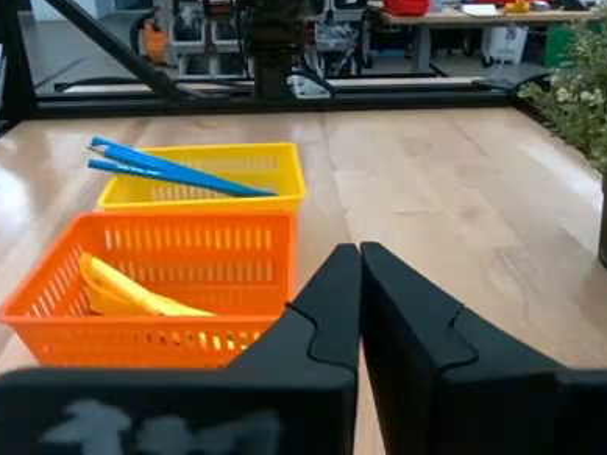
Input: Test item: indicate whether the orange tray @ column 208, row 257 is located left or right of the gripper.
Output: left
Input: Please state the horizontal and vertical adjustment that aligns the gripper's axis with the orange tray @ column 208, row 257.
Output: left by 81 mm; down by 122 mm
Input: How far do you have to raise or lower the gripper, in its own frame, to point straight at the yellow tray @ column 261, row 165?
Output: down by 96 mm
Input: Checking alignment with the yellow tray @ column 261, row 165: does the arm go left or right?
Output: left
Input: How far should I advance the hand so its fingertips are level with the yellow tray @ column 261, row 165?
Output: about 338 mm
